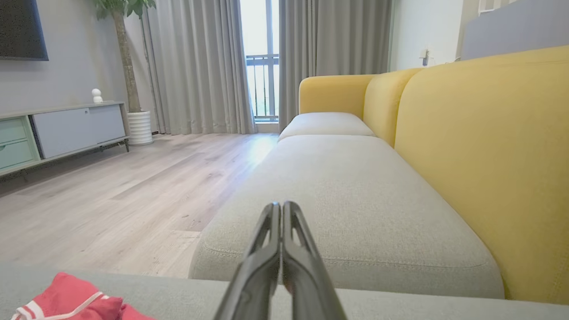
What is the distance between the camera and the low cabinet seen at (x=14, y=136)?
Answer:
The camera is 178 cm from the low cabinet seen at (x=14, y=136).
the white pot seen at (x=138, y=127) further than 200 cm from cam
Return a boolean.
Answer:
True
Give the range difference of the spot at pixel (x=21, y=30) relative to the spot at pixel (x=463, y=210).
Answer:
That's about 145 cm.
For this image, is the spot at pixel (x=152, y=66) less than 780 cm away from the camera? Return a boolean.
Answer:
True
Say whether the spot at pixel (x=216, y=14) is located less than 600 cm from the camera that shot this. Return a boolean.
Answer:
True
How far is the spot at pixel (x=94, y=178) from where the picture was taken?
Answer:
That's 203 cm.
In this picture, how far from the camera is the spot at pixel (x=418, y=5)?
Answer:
The spot at pixel (x=418, y=5) sits about 222 cm away.
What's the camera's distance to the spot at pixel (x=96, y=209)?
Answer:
I'd estimate 149 cm.
